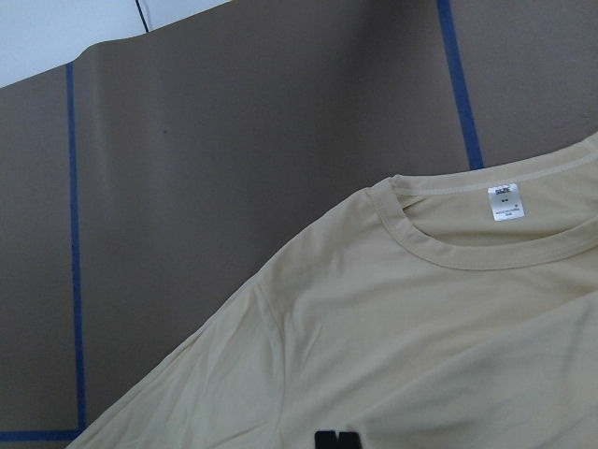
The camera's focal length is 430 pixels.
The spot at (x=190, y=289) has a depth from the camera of 40.2 cm.
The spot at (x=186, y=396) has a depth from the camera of 38.5 cm.
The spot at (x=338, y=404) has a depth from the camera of 33.8 cm.
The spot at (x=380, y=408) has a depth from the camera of 30.3 cm.
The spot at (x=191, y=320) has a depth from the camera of 39.8 cm.
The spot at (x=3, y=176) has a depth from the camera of 50.4 cm.
